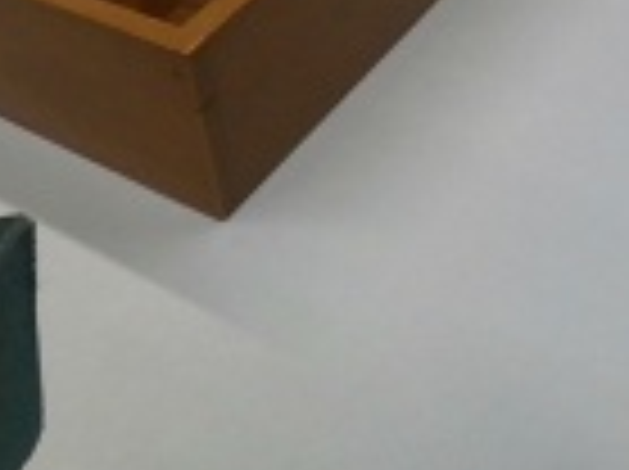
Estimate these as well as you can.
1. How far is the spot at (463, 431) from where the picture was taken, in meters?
0.191 meters
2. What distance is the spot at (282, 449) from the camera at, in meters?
0.191 meters
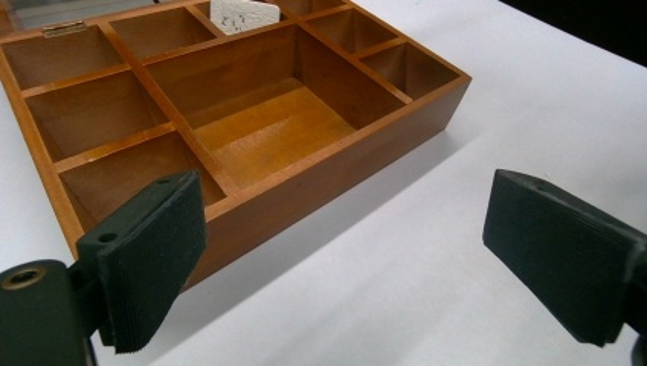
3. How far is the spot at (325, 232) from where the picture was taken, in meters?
0.205 meters
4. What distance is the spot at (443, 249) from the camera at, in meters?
0.207 meters
